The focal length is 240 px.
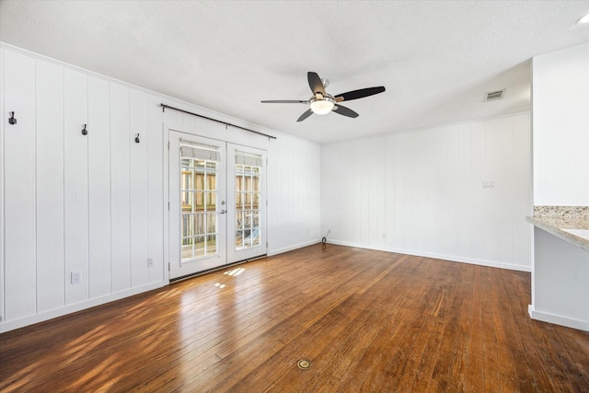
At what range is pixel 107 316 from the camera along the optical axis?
2498mm

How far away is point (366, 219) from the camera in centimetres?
566

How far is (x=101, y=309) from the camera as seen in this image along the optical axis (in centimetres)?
264

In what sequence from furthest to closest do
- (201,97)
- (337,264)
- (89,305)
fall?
1. (337,264)
2. (201,97)
3. (89,305)

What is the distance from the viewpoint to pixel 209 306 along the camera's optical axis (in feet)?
8.90

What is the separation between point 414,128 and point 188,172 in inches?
174

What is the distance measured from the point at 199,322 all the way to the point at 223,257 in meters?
1.80

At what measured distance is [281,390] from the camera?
152cm

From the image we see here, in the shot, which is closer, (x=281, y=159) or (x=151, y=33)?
(x=151, y=33)

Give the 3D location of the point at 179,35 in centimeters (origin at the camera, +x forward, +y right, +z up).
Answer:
(207, -100, 140)

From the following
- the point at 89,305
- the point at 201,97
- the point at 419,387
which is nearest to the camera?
the point at 419,387

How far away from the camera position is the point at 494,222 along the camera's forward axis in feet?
13.9

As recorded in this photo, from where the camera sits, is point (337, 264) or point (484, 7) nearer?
point (484, 7)

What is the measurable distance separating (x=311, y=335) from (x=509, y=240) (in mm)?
4066

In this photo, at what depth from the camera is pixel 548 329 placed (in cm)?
224

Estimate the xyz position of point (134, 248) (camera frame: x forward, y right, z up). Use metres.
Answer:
(3.07, -2.07, -0.68)

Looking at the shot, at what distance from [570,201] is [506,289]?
1.51m

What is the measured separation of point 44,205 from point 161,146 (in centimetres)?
139

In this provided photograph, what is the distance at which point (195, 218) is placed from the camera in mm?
3725

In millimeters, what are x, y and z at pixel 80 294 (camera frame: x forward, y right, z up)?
(2635, -2373, -1092)

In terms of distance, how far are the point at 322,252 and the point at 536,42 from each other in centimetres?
440

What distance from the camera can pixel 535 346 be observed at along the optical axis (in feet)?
6.49

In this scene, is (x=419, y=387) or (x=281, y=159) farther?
(x=281, y=159)
